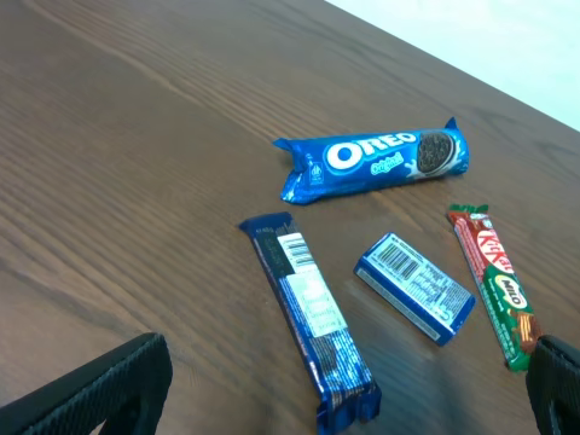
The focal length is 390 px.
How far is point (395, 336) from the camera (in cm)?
25.3
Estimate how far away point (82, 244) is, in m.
0.23
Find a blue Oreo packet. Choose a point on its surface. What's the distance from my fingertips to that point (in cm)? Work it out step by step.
Where the fingertips would meet: pixel (343, 357), depth ≈ 9.5 cm
Blue Oreo packet: pixel (352, 163), depth ≈ 29.8 cm
Forward = object depth − fingertip depth = 29.8 − 9.5 = 20.3 cm
Right of the fingertips ≈ 0.5 cm
Down from the fingertips ≈ -7.5 cm
Straight-line distance = √(forward² + right² + down²) = √(20.3² + 0.5² + (-7.5)²) = 21.6 cm
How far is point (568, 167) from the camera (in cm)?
47.4
